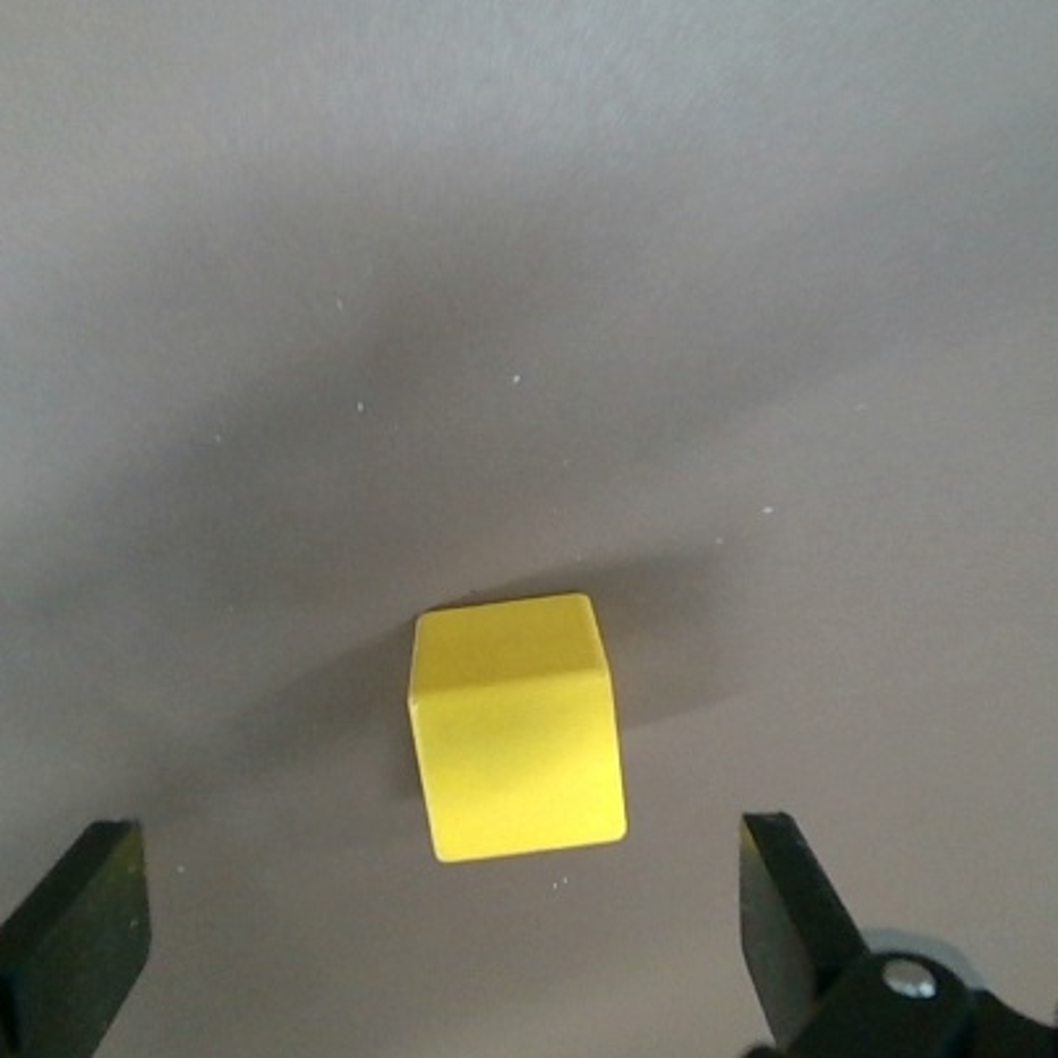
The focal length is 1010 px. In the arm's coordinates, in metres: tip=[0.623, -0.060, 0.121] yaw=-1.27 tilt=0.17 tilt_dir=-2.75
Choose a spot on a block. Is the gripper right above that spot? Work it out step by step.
Block: pixel (513, 690)
Spot straight below the gripper: (461, 543)
Offset right in the image ≈ 0.013 m
Offset up in the image ≈ -0.021 m
Image right, in the arm's axes = (cos(yaw), sin(yaw)) = (cos(-1.27), sin(-1.27)) = (0.296, -0.955)
Image up, in the arm's axes = (-sin(yaw), cos(yaw)) = (0.955, 0.296)
Move = offset right × image right + offset up × image up = 0.013 × (0.296, -0.955) + (-0.021) × (0.955, 0.296) = (-0.016, -0.019) m
Goal = tip + move = (0.623, -0.060) + (-0.016, -0.019) = (0.607, -0.079) m
Length of the move = √((-0.016)² + (-0.019)²) = 0.025 m
Lined up (within 0.02 m)? 0.025 ≥ 0.02, so no
